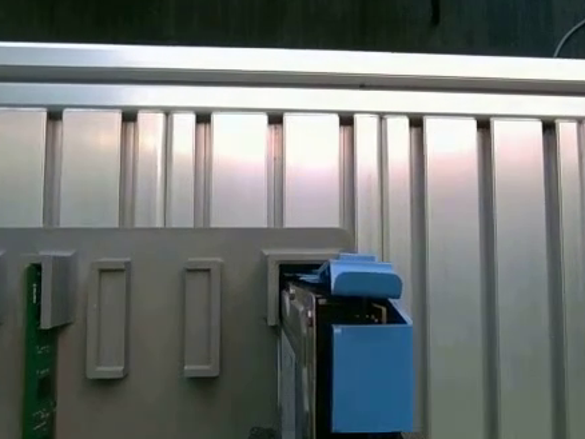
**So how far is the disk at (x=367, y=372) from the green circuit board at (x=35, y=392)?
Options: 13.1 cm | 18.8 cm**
18.8 cm

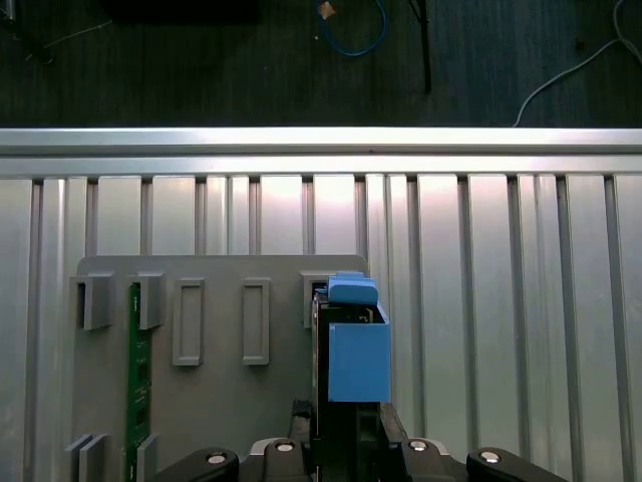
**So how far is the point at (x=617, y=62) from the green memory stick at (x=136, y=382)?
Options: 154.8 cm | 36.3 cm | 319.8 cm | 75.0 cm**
154.8 cm

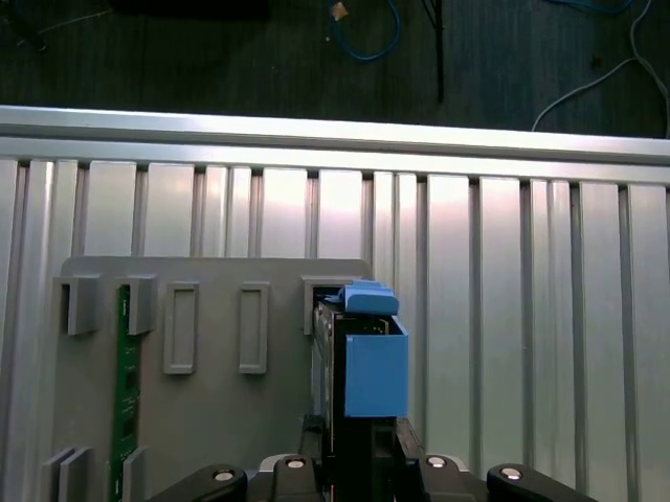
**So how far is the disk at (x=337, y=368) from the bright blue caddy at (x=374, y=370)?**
1.2 cm

